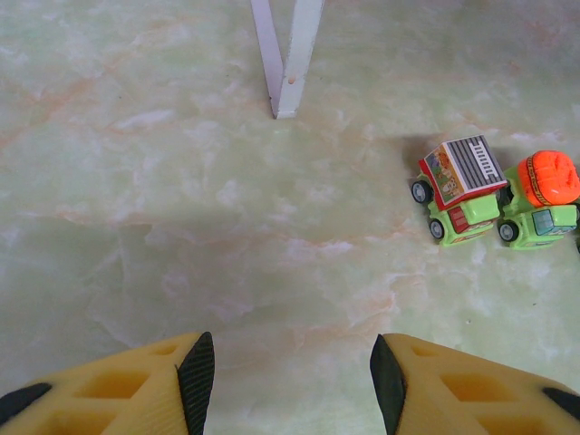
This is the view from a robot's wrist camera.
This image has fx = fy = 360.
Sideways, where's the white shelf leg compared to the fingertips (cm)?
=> left: 0.6
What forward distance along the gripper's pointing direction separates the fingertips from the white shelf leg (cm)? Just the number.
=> 11.2
